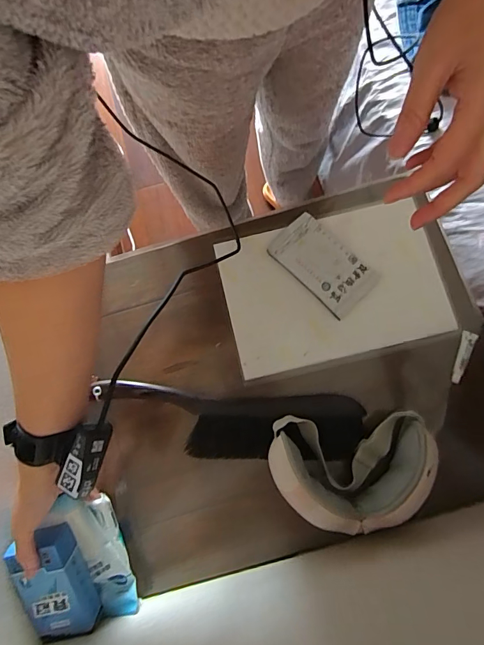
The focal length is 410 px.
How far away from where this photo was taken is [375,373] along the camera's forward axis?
1.764 ft

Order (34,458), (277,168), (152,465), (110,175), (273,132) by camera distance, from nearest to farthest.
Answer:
(110,175) → (34,458) → (152,465) → (273,132) → (277,168)

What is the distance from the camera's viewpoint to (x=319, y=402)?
1.774 feet

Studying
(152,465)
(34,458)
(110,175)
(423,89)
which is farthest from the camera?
(152,465)

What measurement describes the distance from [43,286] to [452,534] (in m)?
0.560

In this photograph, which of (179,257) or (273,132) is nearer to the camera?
(179,257)

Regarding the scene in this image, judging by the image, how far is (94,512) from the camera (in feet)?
1.584

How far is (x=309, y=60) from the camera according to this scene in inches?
24.46

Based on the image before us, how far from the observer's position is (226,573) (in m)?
0.501

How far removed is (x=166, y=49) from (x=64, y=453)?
439 millimetres

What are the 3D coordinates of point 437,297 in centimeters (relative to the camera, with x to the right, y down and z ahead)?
(27.0, -3.4, 55.9)

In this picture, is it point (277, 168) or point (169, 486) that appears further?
point (277, 168)

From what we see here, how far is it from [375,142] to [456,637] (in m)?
0.798

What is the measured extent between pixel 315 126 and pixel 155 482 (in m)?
0.723

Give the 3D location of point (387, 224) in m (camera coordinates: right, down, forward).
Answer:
(0.208, -0.141, 0.582)

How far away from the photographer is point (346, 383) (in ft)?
1.782

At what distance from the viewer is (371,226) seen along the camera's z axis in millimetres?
580

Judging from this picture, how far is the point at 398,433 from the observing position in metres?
0.496

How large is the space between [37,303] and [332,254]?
389 mm

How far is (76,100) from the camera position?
9.60 inches

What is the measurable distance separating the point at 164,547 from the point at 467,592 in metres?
0.370

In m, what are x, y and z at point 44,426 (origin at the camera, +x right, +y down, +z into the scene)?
(-0.183, 0.097, 0.376)

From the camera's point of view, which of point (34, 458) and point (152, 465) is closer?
point (34, 458)
